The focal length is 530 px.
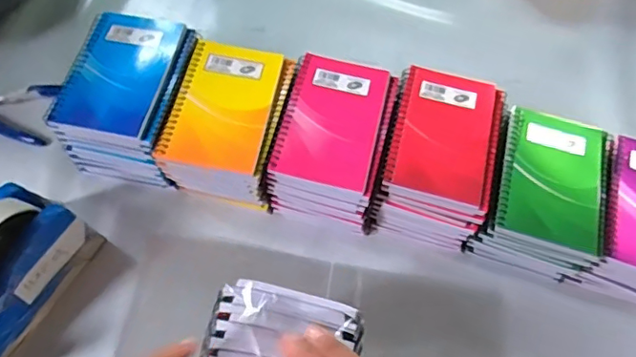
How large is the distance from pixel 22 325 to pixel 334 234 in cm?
27.5

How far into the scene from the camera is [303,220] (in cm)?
51.5

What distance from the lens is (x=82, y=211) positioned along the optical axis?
0.525 metres

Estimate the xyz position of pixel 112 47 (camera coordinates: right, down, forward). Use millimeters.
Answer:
(-189, -121, 491)

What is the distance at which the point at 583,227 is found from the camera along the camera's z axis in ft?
1.437

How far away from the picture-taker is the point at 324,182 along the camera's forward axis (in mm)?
441

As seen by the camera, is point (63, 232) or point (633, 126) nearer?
point (63, 232)

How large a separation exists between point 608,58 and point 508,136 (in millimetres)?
250

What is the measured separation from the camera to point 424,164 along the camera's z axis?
0.450 metres

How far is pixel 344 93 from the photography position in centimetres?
48.2

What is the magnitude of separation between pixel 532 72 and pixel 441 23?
0.124 metres

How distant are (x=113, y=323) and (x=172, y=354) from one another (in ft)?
0.612

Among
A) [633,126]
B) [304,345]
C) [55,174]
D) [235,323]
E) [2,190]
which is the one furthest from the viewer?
[633,126]

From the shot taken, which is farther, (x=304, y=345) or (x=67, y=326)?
(x=67, y=326)

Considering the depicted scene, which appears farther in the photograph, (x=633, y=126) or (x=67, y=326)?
(x=633, y=126)

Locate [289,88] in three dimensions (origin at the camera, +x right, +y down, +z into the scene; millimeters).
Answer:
(-25, -81, 479)

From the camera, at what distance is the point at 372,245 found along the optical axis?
1.653 feet

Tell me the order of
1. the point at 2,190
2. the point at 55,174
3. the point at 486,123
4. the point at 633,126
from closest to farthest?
the point at 2,190 < the point at 486,123 < the point at 55,174 < the point at 633,126

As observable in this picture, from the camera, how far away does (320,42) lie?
656 millimetres

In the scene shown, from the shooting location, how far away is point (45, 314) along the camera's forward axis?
1.483 feet

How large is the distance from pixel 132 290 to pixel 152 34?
0.236 m

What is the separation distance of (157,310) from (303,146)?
19.5 centimetres

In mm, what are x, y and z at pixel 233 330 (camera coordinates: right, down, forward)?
(-53, 95, 335)
